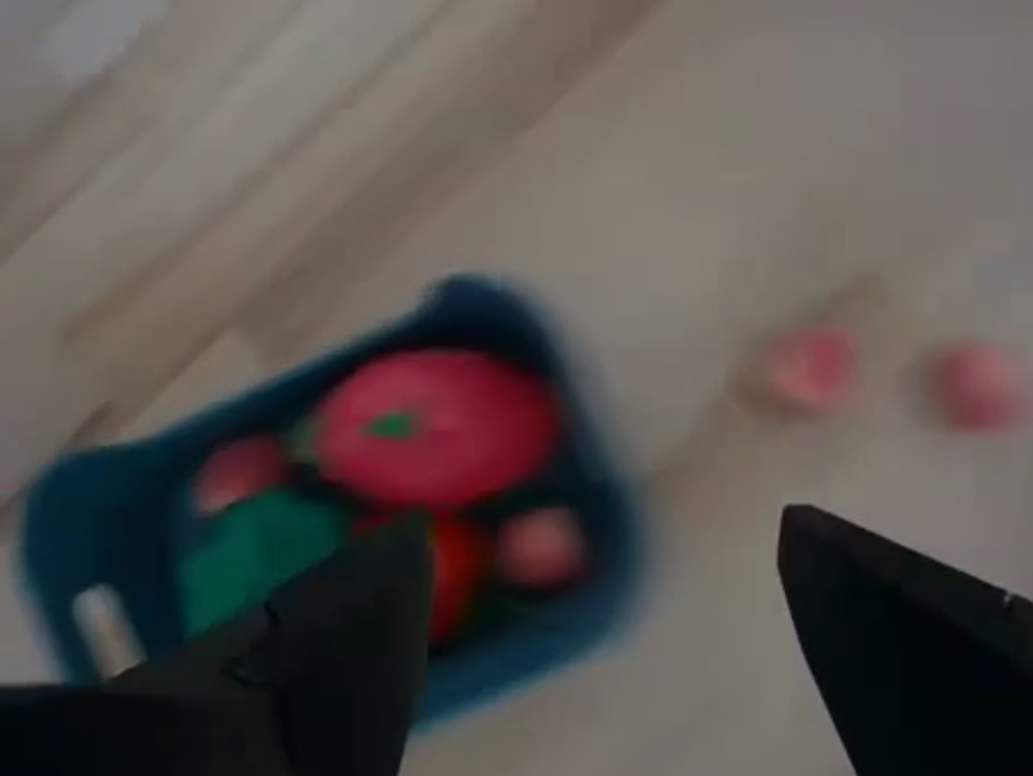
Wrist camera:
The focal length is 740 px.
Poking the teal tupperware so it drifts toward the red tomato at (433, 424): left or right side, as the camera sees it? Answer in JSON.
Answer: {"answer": "left"}
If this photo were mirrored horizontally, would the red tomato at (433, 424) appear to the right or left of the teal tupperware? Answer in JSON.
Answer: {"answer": "left"}
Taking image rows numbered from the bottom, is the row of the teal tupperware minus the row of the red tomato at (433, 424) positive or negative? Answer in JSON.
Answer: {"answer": "negative"}
